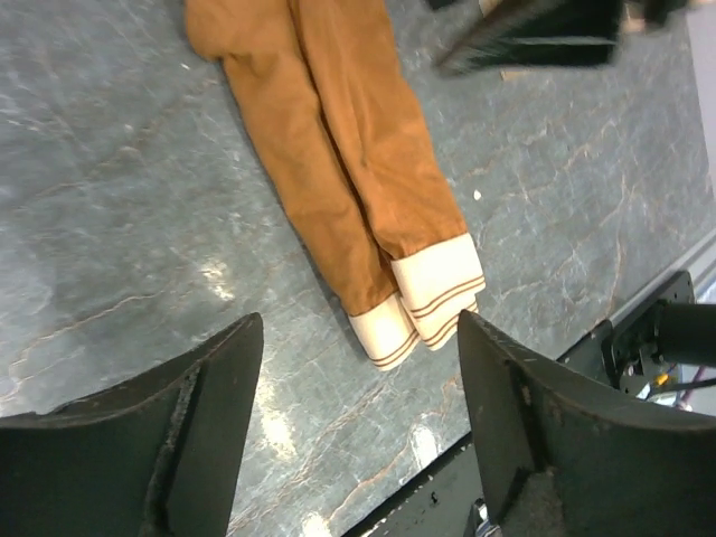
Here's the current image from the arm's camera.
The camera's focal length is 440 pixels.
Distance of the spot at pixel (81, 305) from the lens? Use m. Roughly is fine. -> About 0.17 m
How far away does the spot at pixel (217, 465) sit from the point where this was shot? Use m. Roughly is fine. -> About 0.10 m
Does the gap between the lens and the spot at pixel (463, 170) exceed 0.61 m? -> No
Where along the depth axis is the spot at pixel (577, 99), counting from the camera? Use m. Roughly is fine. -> About 0.39 m
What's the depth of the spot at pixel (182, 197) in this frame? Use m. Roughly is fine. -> About 0.20 m
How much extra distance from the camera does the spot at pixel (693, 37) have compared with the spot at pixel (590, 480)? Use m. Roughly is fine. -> About 0.51 m
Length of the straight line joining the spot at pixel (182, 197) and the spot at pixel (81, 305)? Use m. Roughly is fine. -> About 0.06 m
